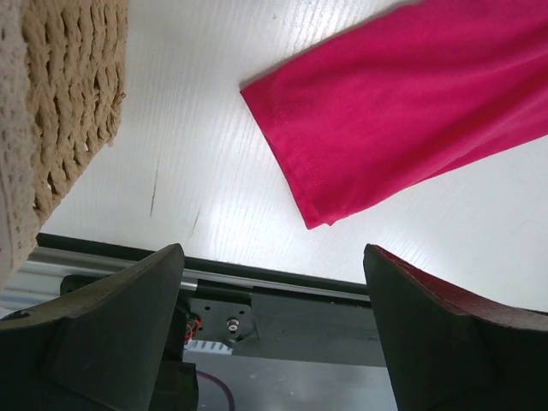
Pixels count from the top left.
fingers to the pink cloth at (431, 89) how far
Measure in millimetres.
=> About 178 millimeters straight-line.
